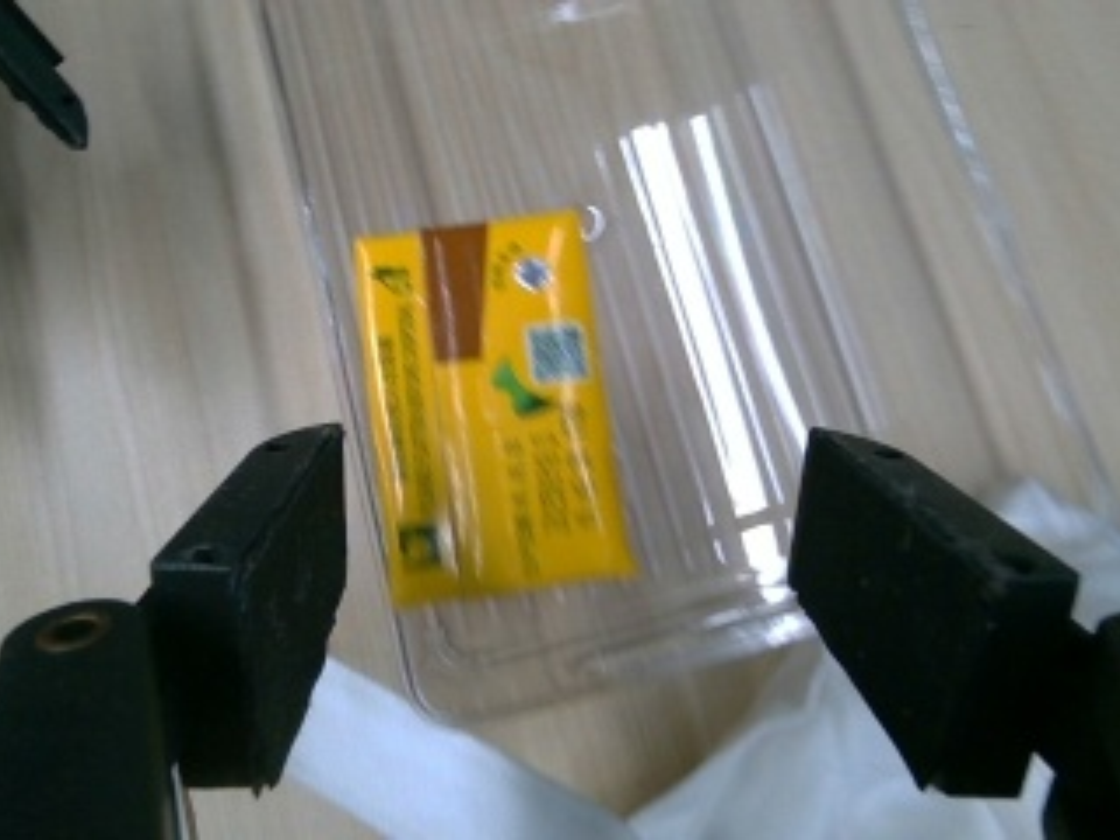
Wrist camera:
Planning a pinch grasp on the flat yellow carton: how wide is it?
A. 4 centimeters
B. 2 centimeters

A

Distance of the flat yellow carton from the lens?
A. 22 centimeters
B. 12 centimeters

B

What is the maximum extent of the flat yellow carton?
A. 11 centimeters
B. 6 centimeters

B

